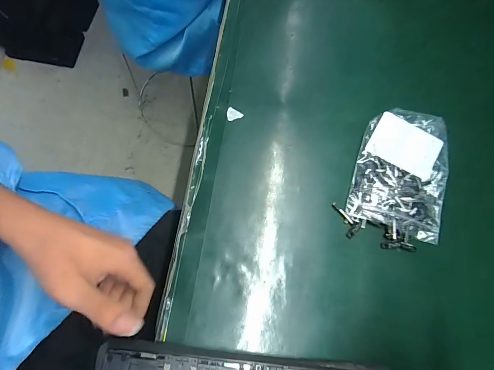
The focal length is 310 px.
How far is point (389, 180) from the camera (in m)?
0.319
